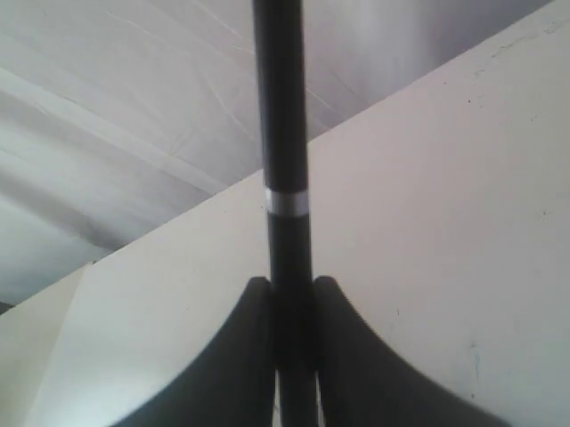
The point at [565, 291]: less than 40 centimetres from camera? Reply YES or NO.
YES
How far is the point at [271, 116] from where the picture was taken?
approx. 9.1 centimetres
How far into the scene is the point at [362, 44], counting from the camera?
approx. 59.9 centimetres
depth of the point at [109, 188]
approx. 97.6 centimetres
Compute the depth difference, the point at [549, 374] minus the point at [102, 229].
approx. -83.9 centimetres
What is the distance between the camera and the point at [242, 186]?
approx. 71.0 centimetres
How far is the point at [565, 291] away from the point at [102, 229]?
approx. 105.5 centimetres
